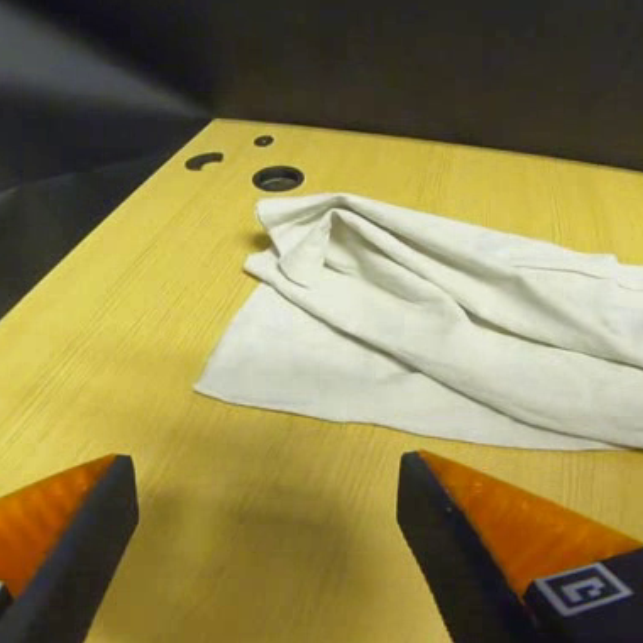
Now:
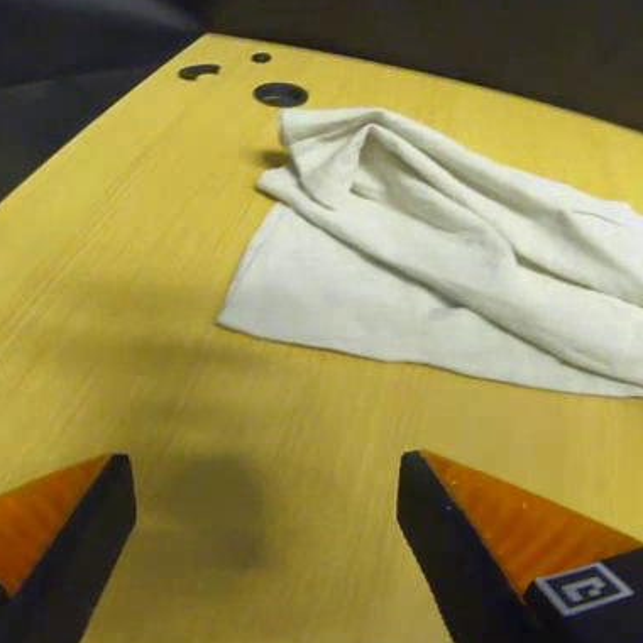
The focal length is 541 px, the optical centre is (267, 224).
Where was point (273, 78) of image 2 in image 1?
[272, 162]
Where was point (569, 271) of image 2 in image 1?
[530, 331]
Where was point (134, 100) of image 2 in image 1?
[146, 192]
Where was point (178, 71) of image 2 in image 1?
[186, 162]
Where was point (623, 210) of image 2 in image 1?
[605, 262]
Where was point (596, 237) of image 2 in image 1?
[554, 298]
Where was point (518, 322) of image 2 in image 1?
[467, 385]
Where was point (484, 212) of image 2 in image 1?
[444, 281]
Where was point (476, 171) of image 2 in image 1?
[433, 244]
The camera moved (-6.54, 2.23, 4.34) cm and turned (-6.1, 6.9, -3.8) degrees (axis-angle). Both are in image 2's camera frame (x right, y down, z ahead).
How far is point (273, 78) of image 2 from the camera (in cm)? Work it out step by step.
In image 1: (272, 162)
Lens distortion: too large to triangulate
Depth by eye ≈ 55.0 cm
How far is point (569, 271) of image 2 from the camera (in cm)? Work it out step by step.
In image 1: (530, 331)
Lens distortion: too large to triangulate
Depth by eye ≈ 33.3 cm
